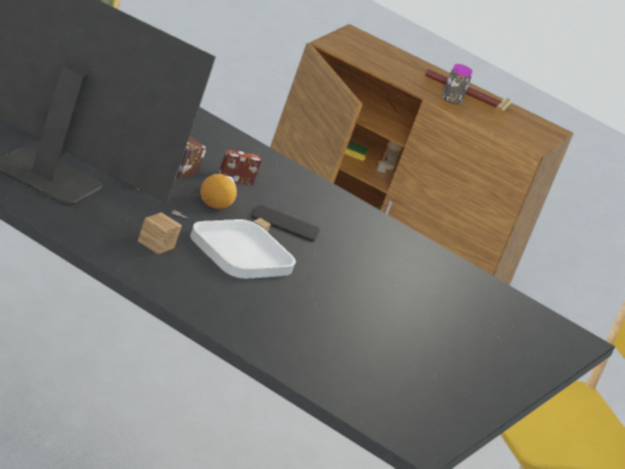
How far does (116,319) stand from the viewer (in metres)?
6.13

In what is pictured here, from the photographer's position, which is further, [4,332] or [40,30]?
[4,332]

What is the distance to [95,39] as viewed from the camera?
176.94 inches

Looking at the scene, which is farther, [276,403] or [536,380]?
[276,403]

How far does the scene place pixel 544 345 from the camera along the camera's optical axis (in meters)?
4.72

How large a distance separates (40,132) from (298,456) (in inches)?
61.45

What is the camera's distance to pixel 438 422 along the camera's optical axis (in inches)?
167.08

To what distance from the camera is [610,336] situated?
18.495 feet

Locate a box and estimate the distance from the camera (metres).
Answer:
(240, 166), 4.939 metres

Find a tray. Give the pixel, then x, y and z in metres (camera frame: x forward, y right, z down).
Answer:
(242, 248), at (4.650, -0.160, 0.032)

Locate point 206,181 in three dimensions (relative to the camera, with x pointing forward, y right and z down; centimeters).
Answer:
(476.8, -24.8, -12.5)

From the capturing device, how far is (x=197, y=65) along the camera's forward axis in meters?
4.42

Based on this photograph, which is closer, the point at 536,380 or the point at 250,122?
the point at 536,380

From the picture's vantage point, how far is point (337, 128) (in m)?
6.09

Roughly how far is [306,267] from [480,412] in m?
0.59

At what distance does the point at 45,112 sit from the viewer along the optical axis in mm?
4600

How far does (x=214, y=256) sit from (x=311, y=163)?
1698 mm

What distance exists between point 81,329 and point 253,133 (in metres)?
1.87

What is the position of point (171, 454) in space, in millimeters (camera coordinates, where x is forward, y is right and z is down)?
(5582, -387, 604)
